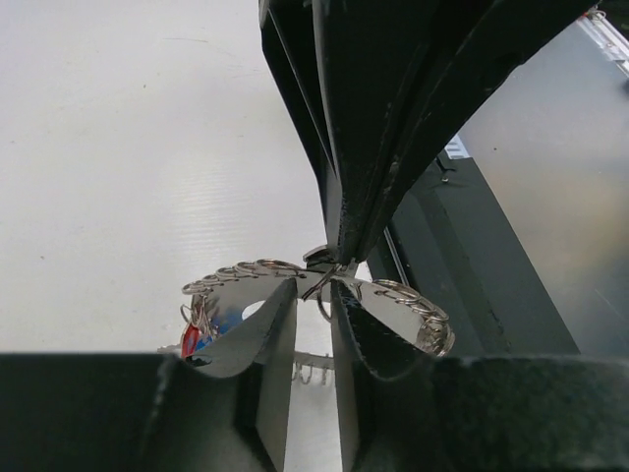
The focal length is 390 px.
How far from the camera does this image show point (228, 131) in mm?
396

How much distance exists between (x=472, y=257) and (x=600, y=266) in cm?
14.8

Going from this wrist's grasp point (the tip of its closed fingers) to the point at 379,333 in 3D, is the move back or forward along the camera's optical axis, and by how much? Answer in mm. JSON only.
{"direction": "back", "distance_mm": 58}

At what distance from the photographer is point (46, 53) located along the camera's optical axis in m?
0.402

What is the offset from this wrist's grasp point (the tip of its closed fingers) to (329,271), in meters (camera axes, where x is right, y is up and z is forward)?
(0.008, 0.004, 0.025)

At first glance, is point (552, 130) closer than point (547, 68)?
Yes

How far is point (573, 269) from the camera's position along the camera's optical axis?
1.271 ft

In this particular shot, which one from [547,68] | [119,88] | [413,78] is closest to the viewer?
[413,78]

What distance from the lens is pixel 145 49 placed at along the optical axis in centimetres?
43.4

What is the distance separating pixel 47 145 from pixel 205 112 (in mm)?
148

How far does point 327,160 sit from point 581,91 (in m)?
0.619

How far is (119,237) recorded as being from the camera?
1.029 feet

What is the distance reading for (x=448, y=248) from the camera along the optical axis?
37.2 centimetres

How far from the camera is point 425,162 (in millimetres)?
101

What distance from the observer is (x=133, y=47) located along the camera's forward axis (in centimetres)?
43.2

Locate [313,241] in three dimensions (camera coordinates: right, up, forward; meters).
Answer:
(-0.003, 0.001, 0.349)

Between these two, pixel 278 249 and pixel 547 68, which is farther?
pixel 547 68

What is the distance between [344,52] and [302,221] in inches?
11.39

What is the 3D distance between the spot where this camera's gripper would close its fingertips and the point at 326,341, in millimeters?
166

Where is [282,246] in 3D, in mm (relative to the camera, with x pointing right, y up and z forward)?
(-30, -4, 340)

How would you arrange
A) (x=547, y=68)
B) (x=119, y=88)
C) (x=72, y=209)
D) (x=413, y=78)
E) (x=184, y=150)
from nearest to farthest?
(x=413, y=78) < (x=72, y=209) < (x=184, y=150) < (x=119, y=88) < (x=547, y=68)

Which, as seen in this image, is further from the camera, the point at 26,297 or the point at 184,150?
the point at 184,150

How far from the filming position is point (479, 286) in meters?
0.356

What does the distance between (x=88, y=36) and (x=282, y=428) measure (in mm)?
497

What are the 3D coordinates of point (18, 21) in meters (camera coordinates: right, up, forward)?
(-0.326, 0.241, 0.418)

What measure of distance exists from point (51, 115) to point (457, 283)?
1.354 ft

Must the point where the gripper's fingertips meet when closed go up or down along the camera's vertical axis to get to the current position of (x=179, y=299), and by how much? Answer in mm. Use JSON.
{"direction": "down", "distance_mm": 27}
